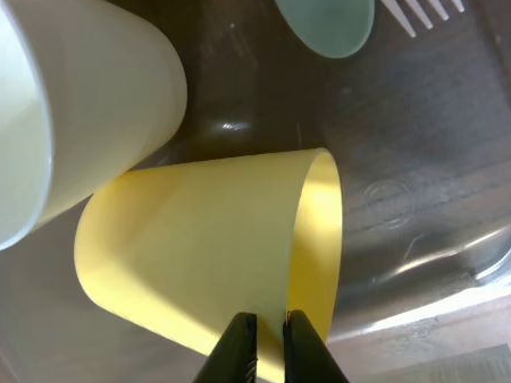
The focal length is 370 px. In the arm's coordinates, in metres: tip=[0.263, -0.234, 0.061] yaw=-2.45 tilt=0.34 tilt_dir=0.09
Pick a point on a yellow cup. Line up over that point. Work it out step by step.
Yellow cup: pixel (209, 238)
Spot straight below the gripper: (300, 247)
Error right in the picture: about -0.016 m
Error up in the picture: about 0.021 m
Picture right, in the arm's axes = (cos(yaw), sin(yaw)) = (cos(-2.45), sin(-2.45)) = (-0.770, -0.638)
Picture up, in the arm's axes = (-sin(yaw), cos(yaw)) = (0.638, -0.770)
Move = error right * picture right + error up * picture up = -0.016 * (-0.770, -0.638) + 0.021 * (0.638, -0.770) = (0.026, -0.006) m
Goal = tip + move = (0.263, -0.234) + (0.026, -0.006) = (0.289, -0.240) m
Length of the move = sqrt(0.026^2 + (-0.006)^2) = 0.027 m
Lined up before moving (within 0.02 m)? 0.027 >= 0.02, so no
